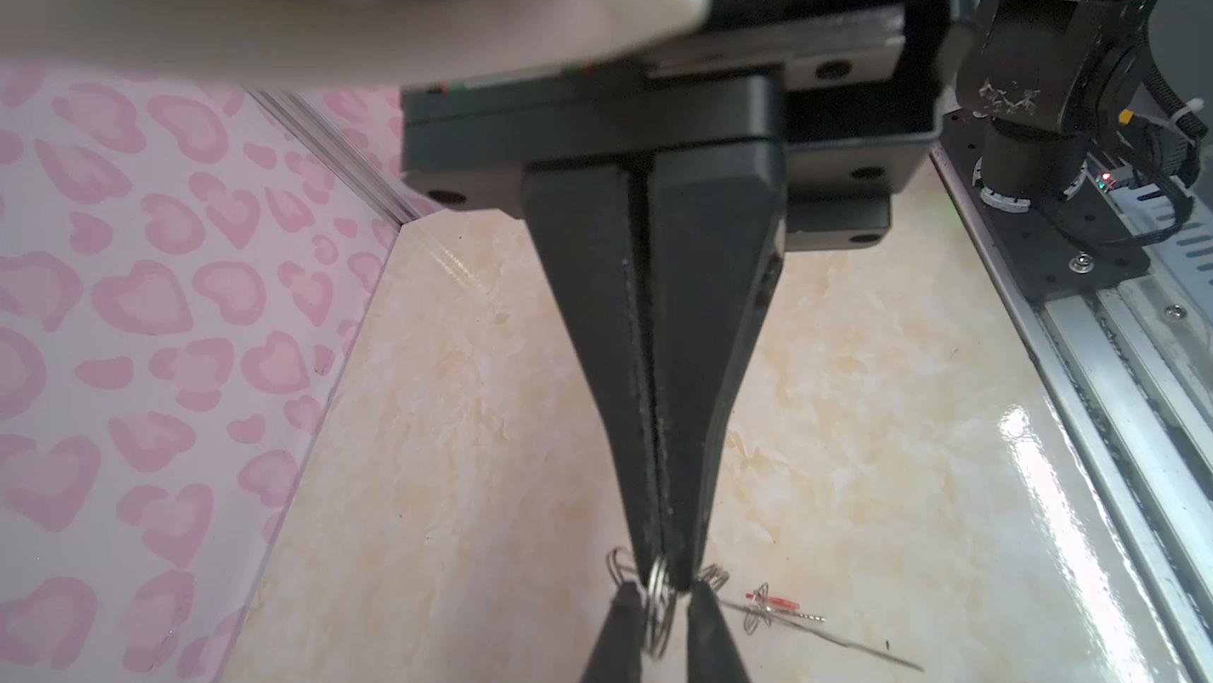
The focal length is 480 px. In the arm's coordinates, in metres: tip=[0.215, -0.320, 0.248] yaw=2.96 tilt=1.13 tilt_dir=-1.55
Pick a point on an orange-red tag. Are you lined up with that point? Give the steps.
Orange-red tag: at (781, 602)
Going straight down, the gripper lands at: (815, 667)
Error right in the image ~ -0.015 m
Error up in the image ~ 0.033 m
Image right, in the arm's axes = (cos(yaw), sin(yaw)) = (cos(2.96), sin(2.96)) = (-0.984, 0.181)
Image up, in the arm's axes = (-sin(yaw), cos(yaw)) = (-0.181, -0.984)
Move = error right * image right + error up * image up = -0.015 * (-0.984, 0.181) + 0.033 * (-0.181, -0.984) = (0.009, -0.035) m
Goal = tip + move = (0.215, -0.320) + (0.009, -0.035) = (0.224, -0.355) m
Length of the move = sqrt(0.009**2 + (-0.035)**2) = 0.036 m
Lined up (within 0.02 m)? 0.036 >= 0.02, so no
